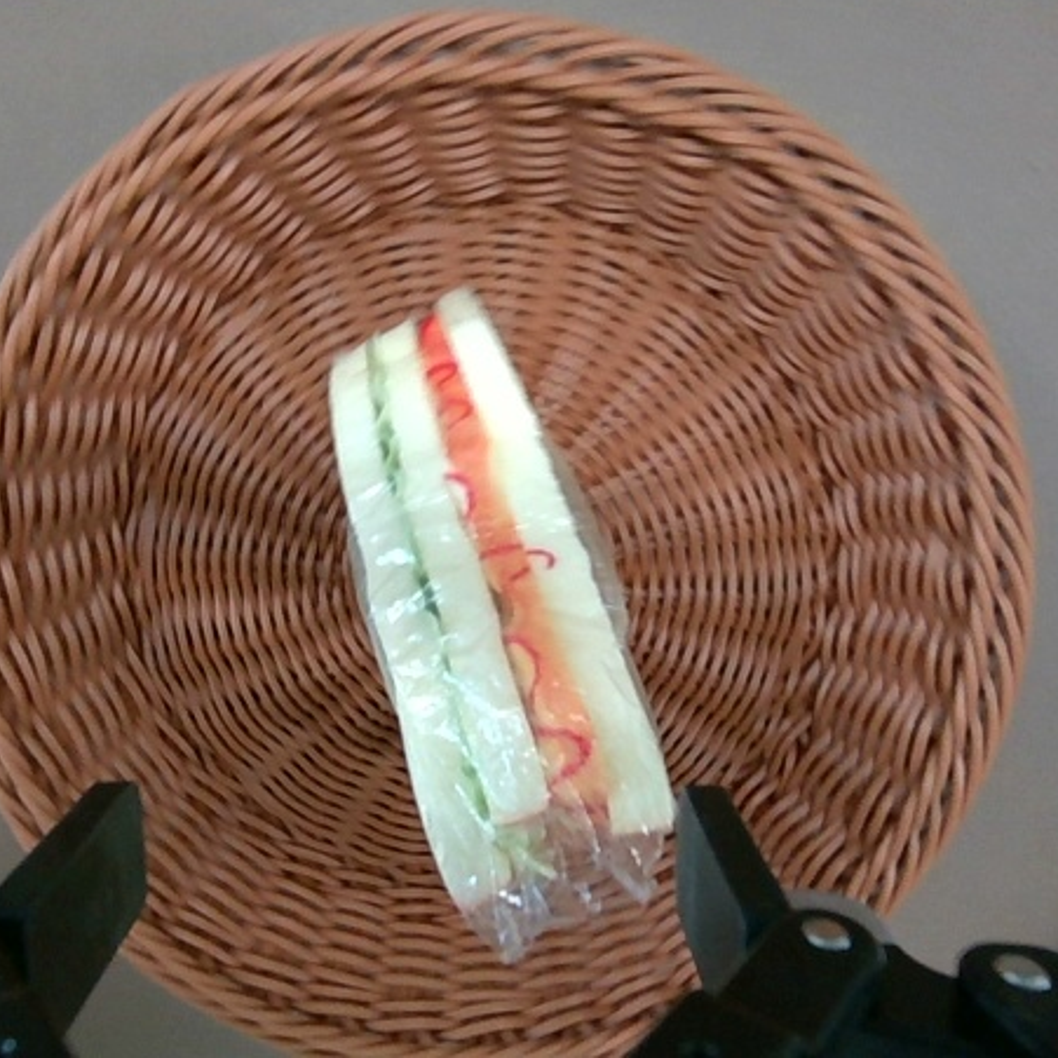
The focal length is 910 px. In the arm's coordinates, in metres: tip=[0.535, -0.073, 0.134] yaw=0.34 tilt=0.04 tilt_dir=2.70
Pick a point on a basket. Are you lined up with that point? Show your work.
Basket: pixel (148, 402)
Going straight down, the gripper lands at: (426, 756)
Gap right in the image ≈ -0.092 m
Gap up in the image ≈ 0.069 m
Image right, in the arm's axes = (cos(yaw), sin(yaw)) = (cos(0.34), sin(0.34)) = (0.943, 0.333)
Image up, in the arm's axes = (-sin(yaw), cos(yaw)) = (-0.333, 0.943)
Move = gap right · image right + gap up · image up = -0.092 · (0.943, 0.333) + 0.069 · (-0.333, 0.943) = (-0.110, 0.034) m
New position = tip + move = (0.535, -0.073) + (-0.110, 0.034) = (0.425, -0.039) m
Distance to move = √((-0.110)² + 0.034²) = 0.115 m
Lined up (within 0.02 m)? 0.115 ≥ 0.02, so no
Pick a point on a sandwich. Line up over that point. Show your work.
Sandwich: pixel (493, 611)
Going straight down, the gripper lands at: (426, 756)
Gap right in the image ≈ 0.013 m
Gap up in the image ≈ 0.026 m
Image right, in the arm's axes = (cos(yaw), sin(yaw)) = (cos(0.34), sin(0.34)) = (0.943, 0.333)
Image up, in the arm's axes = (-sin(yaw), cos(yaw)) = (-0.333, 0.943)
Move = gap right · image right + gap up · image up = 0.013 · (0.943, 0.333) + 0.026 · (-0.333, 0.943) = (0.004, 0.029) m
New position = tip + move = (0.535, -0.073) + (0.004, 0.029) = (0.539, -0.044) m
Distance to move = √(0.004² + 0.029²) = 0.029 m
Lined up before moving (within 0.02 m)? 0.029 ≥ 0.02, so no
